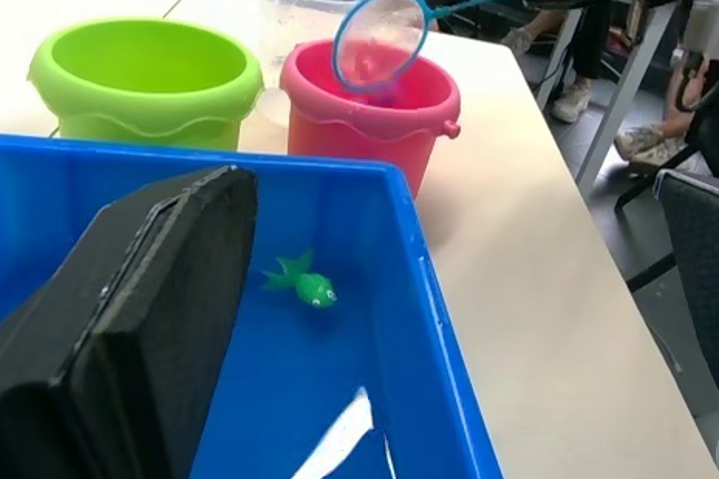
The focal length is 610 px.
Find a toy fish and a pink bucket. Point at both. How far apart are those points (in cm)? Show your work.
Toy fish: at (313, 286), depth ≈ 30.0 cm
Pink bucket: at (334, 124), depth ≈ 33.9 cm
Gap in the image plane ≈ 8.2 cm
Depth gap = 33.9 − 30.0 = 3.9 cm
Total distance = √(gap in the image plane² + depth gap²) = √(8.2² + 3.9²) = 9.1 cm
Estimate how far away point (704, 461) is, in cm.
30.0
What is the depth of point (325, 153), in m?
0.351
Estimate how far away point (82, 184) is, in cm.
27.7
